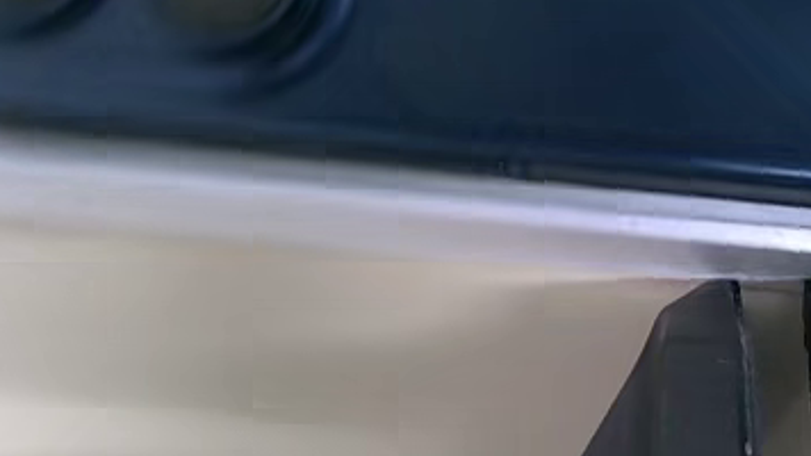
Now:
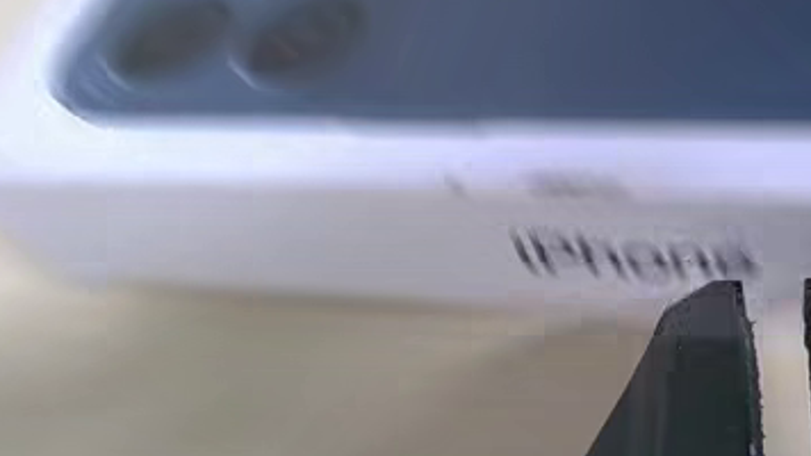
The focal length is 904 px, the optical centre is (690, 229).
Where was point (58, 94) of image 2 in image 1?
out of view
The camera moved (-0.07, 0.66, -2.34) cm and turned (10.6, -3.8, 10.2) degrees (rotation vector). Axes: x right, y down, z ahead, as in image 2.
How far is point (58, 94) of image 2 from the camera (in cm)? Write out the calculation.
In image 1: out of view, so can't triangulate
Estimated depth: about 11.6 cm
